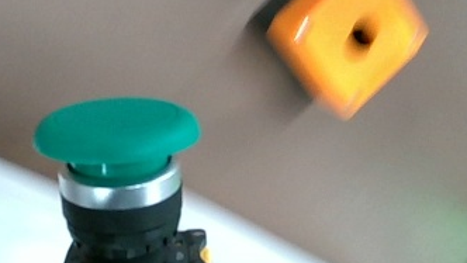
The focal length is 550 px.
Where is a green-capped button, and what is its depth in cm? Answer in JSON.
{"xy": [116, 141], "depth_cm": 11.8}
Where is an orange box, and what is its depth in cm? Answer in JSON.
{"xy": [350, 30], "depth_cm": 35.9}
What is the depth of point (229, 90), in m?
0.409
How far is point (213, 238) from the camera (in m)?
0.442
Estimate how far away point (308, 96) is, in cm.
43.2
